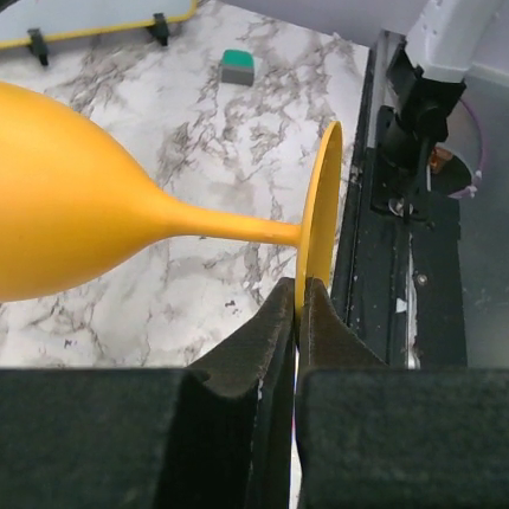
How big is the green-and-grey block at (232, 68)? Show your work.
Actual span ≈ 4.4 cm
Edge pixels: (220, 68), (253, 68)
Span in the image = 253 - 220 = 33 px
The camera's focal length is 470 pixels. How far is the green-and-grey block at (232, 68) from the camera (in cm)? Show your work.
Depth = focal length × actual span / span in the image = 470 × 4.4 / 33 = 62.7 cm
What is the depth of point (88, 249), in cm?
14.6
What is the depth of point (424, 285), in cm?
50.1
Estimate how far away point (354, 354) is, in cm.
8.5
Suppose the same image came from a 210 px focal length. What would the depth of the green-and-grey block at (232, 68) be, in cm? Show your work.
Depth = focal length × actual span / span in the image = 210 × 4.4 / 33 = 28.0 cm
